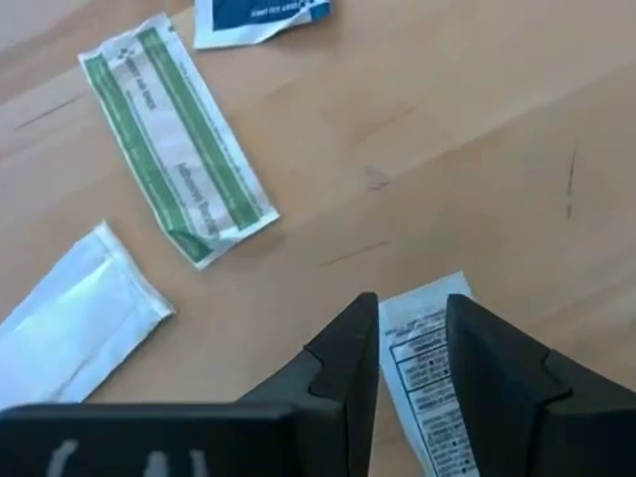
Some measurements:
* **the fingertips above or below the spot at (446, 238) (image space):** Below
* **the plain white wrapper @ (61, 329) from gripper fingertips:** 11 centimeters
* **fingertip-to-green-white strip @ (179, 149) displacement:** Left by 7 centimeters, up by 4 centimeters, forward by 4 centimeters
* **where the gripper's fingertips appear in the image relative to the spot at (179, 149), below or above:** Below
